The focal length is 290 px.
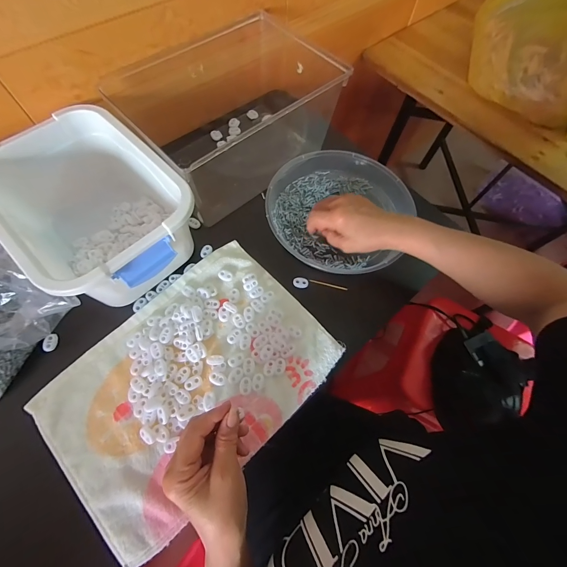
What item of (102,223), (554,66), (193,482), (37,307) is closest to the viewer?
(193,482)

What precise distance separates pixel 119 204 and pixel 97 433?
0.337m

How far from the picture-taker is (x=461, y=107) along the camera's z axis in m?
0.659

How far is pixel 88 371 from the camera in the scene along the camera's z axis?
0.366 metres

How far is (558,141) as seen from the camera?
0.626 m

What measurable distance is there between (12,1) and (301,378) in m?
0.528

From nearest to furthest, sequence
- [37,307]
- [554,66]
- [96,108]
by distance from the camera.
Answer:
[37,307] < [96,108] < [554,66]

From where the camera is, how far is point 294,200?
0.490 m

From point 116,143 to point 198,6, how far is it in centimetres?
23.4

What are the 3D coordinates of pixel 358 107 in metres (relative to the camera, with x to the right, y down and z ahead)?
(0.295, -0.691, 1.124)

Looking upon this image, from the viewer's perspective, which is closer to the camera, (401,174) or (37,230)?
(37,230)

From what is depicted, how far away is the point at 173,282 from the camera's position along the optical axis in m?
0.420

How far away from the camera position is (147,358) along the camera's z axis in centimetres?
36.9

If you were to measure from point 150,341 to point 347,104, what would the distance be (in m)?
1.164

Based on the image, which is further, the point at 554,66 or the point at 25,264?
the point at 554,66

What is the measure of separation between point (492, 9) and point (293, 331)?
0.900m

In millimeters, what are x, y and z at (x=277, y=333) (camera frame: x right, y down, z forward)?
(-9, 69, 394)

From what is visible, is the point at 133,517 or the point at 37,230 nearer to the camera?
the point at 133,517

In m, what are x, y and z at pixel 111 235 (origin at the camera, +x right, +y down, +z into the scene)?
(-0.261, -0.073, 0.433)

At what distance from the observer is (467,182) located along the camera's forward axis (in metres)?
1.491

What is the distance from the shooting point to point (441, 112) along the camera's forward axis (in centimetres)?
66.2

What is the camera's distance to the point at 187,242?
419 mm

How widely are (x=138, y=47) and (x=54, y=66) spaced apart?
111 millimetres
